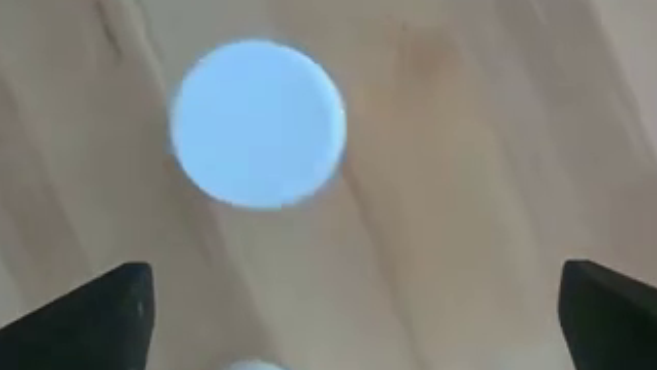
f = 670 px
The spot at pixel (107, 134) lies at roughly 21.2cm from the camera.
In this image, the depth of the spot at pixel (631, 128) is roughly 20.9cm.
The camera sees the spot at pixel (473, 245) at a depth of 21.2cm.
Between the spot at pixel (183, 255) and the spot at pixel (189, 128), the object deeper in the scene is the spot at pixel (183, 255).
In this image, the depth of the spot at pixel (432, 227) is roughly 21.2cm.
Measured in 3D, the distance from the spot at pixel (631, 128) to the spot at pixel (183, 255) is 14.6cm.
